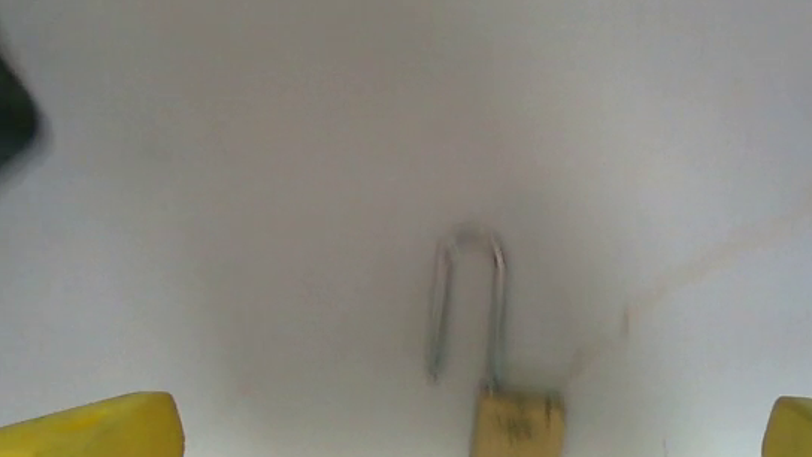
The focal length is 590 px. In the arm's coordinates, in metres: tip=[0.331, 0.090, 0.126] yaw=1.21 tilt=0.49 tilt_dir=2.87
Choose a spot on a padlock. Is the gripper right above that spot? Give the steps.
Padlock: pixel (517, 432)
Going straight down, the gripper lands at: (488, 318)
Offset right in the image: about 0.009 m
Offset up in the image: about -0.036 m
Image right, in the arm's axes = (cos(yaw), sin(yaw)) = (cos(1.21), sin(1.21)) = (0.353, 0.936)
Image up, in the arm's axes = (-sin(yaw), cos(yaw)) = (-0.936, 0.353)
Move = offset right * image right + offset up * image up = 0.009 * (0.353, 0.936) + (-0.036) * (-0.936, 0.353) = (0.037, -0.004) m
New position = tip + move = (0.331, 0.090) + (0.037, -0.004) = (0.368, 0.086) m
Length of the move = sqrt(0.037^2 + (-0.004)^2) = 0.037 m
Lined up (within 0.02 m)? 0.037 >= 0.02, so no
